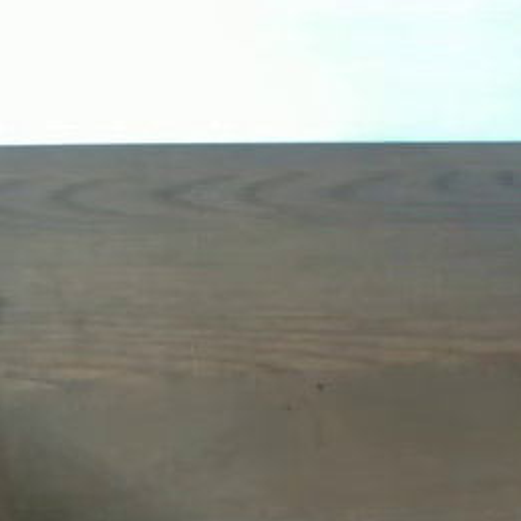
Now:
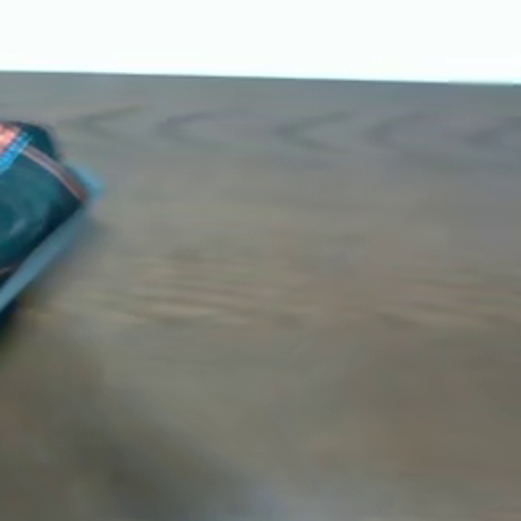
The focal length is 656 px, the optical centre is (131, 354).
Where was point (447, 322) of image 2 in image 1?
[322, 365]
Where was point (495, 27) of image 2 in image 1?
[344, 95]
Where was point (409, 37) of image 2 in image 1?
[270, 106]
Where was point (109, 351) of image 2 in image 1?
[12, 419]
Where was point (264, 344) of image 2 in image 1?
[158, 400]
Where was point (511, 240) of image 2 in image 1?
[373, 285]
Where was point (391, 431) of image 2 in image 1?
[278, 471]
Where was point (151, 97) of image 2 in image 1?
[40, 169]
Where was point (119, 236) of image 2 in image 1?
[16, 306]
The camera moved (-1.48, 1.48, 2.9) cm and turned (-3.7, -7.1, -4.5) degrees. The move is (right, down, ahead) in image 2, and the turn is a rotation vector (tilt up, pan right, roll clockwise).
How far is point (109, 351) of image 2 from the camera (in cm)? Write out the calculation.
Same point in image 1: (12, 419)
Lens distortion: small
With the camera's turn undone = (12, 419) rotated by (3.7, 7.1, 4.5) degrees = (92, 370)
Disparity in y = 370 - 351 = 19 px
Pixels from centre = 370 - 354 = 16 px
Depth = (focal length · move down - pixels from centre · move ahead) / disparity = (656 · 1.48 - 16 · 2.9) / 19 = (970.88 - 46.4) / 19 = 924.48 / 19 = 48.7 cm
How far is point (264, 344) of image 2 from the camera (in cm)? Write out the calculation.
Same point in image 1: (158, 400)
Lens distortion: small
With the camera's turn undone = (158, 400) rotated by (3.7, 7.1, 4.5) degrees = (238, 363)
Disparity in x = 238 - 264 = -26 px
Pixels from centre = 238 - 131 = 107 px
Depth = (focal length · move right - pixels from centre · move ahead) / disparity = (656 · (-1.48) - 107 · 2.9) / (-26) = (-970.88 - 310.3) / (-26) = -1281.18 / (-26) = 49.3 cm
